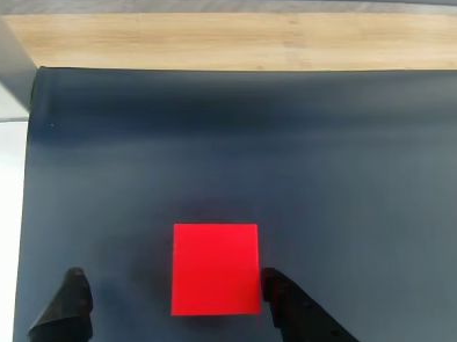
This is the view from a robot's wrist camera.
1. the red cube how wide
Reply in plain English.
In reality, the red cube is 30 mm wide.
